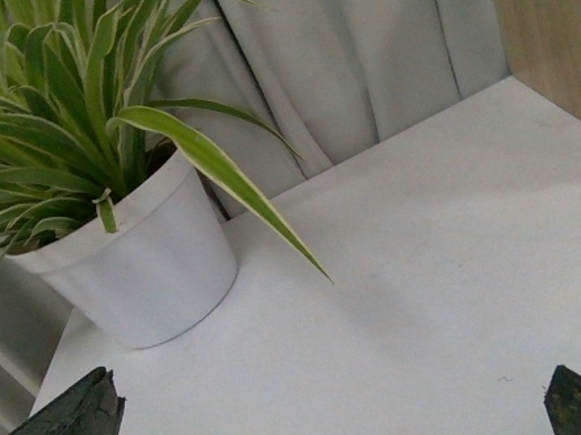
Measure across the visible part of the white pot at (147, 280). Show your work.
True size ≈ 14.0 cm
Opposite edges: (78, 307), (216, 218)
Size in the image = √((216 − 78)² + (307 − 218)²) = 164 px
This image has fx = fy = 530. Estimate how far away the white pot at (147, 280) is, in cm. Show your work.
Depth = focal length × true size / size in the image = 530 × 14.0 / 164 = 45.2 cm
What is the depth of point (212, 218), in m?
0.469
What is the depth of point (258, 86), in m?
0.512
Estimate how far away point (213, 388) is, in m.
0.389
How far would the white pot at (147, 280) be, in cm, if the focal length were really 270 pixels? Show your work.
Depth = focal length × true size / size in the image = 270 × 14.0 / 164 = 23.0 cm
